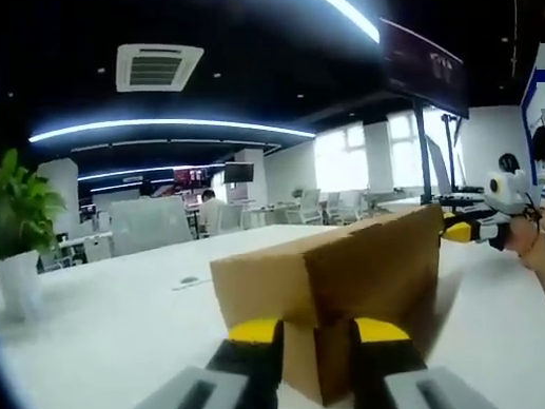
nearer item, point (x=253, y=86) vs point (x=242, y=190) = point (x=253, y=86)
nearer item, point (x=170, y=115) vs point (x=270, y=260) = point (x=270, y=260)
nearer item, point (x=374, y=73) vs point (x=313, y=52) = point (x=313, y=52)
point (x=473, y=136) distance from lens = 8.9 ft
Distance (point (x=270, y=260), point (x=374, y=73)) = 12.4 ft
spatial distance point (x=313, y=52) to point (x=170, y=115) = 8.3 ft
